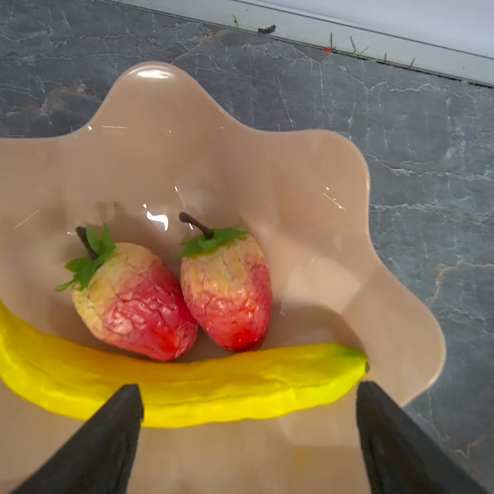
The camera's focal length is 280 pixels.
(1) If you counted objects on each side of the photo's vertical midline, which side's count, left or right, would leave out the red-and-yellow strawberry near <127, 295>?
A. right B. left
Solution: A. right
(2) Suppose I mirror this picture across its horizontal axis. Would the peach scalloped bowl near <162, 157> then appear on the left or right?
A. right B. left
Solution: B. left
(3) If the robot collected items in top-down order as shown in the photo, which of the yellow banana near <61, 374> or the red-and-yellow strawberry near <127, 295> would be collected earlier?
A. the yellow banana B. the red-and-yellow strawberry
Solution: B. the red-and-yellow strawberry
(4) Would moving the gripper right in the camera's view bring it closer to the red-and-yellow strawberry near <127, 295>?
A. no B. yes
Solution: A. no
